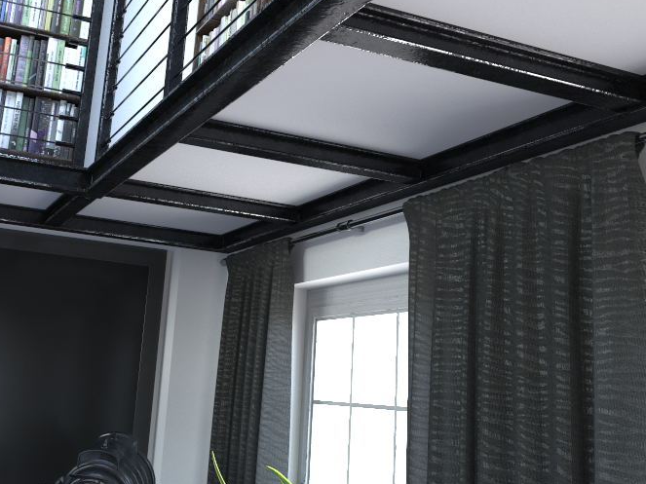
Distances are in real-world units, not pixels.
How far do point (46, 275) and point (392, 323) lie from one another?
1.79m

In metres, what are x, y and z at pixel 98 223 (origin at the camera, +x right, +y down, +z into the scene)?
(-1.06, -0.09, 4.05)

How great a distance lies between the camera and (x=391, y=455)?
3132 mm

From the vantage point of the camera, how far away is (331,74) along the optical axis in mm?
2061

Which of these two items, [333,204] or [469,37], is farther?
[333,204]

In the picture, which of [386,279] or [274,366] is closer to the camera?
[386,279]

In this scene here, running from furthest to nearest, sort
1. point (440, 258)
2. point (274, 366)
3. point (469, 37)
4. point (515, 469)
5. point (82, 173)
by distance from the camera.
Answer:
1. point (274, 366)
2. point (82, 173)
3. point (440, 258)
4. point (515, 469)
5. point (469, 37)

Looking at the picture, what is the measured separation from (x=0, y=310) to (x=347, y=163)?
2.10 m

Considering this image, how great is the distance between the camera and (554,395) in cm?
205

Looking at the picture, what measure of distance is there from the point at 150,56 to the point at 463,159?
7.45ft

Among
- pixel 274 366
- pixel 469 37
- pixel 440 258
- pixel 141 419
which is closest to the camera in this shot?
pixel 469 37

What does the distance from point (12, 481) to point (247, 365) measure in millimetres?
1227

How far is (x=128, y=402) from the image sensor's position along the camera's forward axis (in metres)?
4.18

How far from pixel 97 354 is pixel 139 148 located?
190 cm

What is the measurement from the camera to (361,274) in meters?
3.26

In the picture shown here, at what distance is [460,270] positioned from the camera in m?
2.50

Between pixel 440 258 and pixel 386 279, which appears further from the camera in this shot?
pixel 386 279

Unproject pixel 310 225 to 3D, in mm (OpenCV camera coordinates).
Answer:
(-52, -68, 3534)

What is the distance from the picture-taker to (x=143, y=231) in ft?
13.6

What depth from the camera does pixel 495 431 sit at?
89.1 inches

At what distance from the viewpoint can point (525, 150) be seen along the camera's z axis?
7.70 ft

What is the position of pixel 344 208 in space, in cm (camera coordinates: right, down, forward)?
(8, -12, 319)

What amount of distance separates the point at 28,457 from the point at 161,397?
0.66 m
